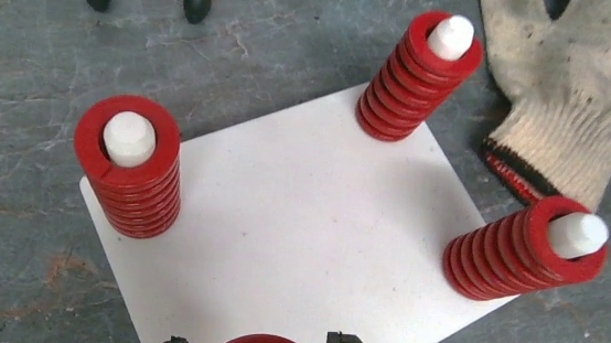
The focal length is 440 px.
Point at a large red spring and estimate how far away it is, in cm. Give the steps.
Position in the image: (506, 258)
Edge pixels: (517, 213), (531, 290)
Span in pixels = √((531 − 517)² + (290 − 213)²) = 78 px
Real span ≈ 2.7 cm
Depth = focal length × real span / span in pixels = 440 × 2.7 / 78 = 15.2 cm
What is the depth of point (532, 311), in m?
0.212
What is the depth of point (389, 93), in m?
0.180
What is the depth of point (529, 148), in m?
0.215
